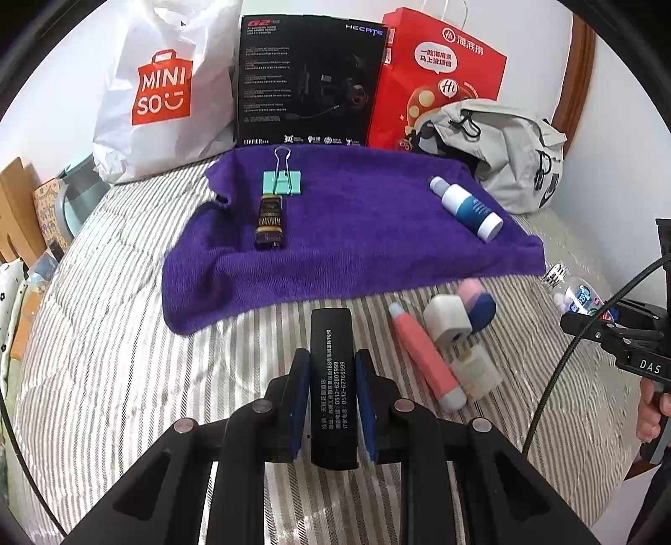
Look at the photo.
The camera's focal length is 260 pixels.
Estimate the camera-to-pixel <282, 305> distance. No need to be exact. 18 cm
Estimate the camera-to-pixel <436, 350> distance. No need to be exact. 16 cm
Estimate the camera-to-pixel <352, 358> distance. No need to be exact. 12 cm
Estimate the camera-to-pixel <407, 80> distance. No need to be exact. 28 cm
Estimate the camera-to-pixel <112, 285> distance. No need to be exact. 17 cm
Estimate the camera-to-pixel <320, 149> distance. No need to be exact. 29 cm
